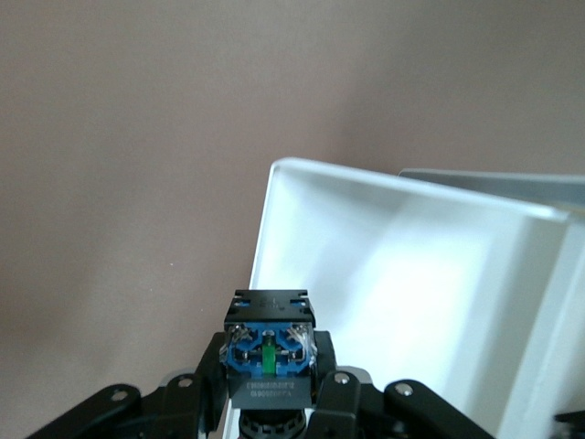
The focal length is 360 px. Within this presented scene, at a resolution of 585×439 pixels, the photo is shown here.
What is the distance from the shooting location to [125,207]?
35.0 cm

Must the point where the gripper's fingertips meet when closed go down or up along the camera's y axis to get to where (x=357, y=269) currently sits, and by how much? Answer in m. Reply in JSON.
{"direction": "up", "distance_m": 0.029}

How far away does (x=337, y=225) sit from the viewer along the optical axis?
214 mm

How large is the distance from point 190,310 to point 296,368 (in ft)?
0.888

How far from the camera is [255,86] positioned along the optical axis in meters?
0.339

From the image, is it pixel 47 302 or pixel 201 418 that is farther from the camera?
pixel 47 302

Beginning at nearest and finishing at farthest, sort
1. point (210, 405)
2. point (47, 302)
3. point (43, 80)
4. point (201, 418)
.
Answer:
1. point (201, 418)
2. point (210, 405)
3. point (43, 80)
4. point (47, 302)

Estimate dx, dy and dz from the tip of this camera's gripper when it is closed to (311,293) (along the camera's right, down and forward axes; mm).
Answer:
(22, -13, 66)

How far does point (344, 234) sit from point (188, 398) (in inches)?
5.24

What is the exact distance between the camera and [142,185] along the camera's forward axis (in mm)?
348

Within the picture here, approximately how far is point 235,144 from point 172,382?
266 millimetres

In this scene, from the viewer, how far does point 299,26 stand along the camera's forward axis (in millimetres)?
332

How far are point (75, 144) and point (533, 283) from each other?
0.384 metres

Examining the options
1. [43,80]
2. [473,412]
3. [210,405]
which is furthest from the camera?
[43,80]

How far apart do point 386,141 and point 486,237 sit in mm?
189

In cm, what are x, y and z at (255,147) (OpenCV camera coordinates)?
(-3.9, -7.3, 35.1)

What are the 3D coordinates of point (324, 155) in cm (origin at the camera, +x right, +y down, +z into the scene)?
(3.0, -6.6, 35.8)

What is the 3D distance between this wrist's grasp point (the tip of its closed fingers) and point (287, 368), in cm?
3.1

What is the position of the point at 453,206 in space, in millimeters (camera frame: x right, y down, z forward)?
(87, -8, 193)

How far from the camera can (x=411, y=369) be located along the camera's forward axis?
0.239 meters

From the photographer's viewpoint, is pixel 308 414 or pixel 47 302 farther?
pixel 47 302

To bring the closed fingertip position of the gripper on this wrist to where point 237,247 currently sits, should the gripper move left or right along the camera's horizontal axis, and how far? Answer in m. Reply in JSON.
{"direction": "left", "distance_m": 0.049}

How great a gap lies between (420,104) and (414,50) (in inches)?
2.04

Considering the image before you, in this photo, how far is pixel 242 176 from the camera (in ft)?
1.166

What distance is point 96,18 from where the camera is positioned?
0.316 meters

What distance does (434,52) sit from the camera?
34.7 centimetres

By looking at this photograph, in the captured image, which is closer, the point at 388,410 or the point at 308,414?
the point at 388,410
